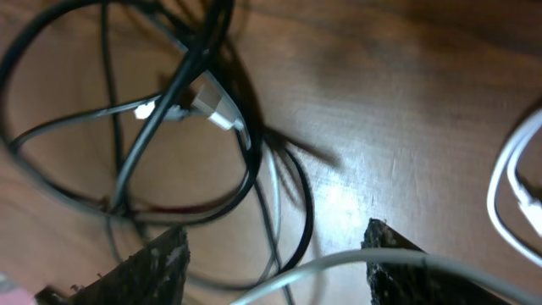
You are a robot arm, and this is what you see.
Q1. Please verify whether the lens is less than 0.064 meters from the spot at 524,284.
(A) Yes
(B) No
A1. B

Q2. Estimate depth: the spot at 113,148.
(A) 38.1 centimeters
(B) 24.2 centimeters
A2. B

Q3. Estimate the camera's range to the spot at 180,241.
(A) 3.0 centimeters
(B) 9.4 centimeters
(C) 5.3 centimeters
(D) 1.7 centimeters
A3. B

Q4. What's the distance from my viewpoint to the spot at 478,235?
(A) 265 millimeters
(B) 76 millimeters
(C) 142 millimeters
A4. C

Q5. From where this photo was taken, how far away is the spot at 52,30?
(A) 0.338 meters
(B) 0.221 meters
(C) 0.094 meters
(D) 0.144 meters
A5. B

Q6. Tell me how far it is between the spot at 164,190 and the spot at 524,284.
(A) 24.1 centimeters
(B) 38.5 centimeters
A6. A

